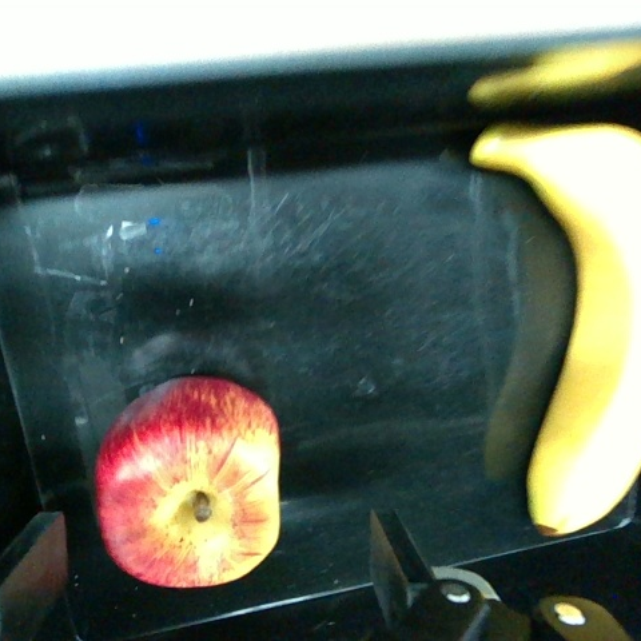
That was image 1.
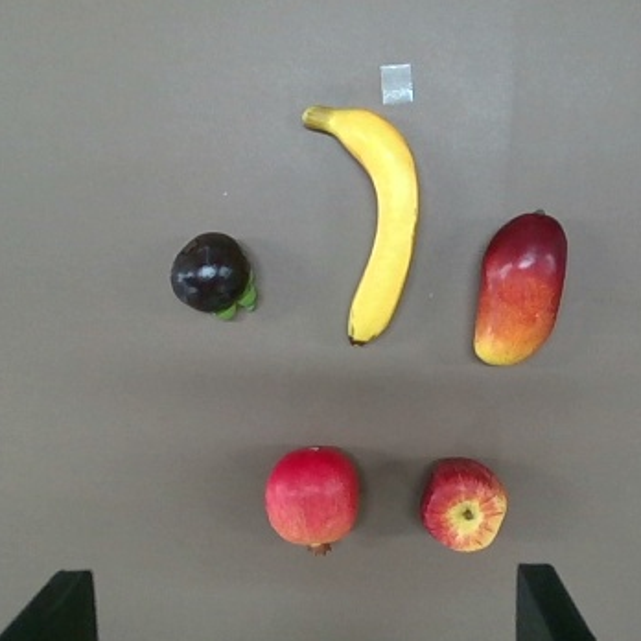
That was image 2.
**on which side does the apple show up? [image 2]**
right

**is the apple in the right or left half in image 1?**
left

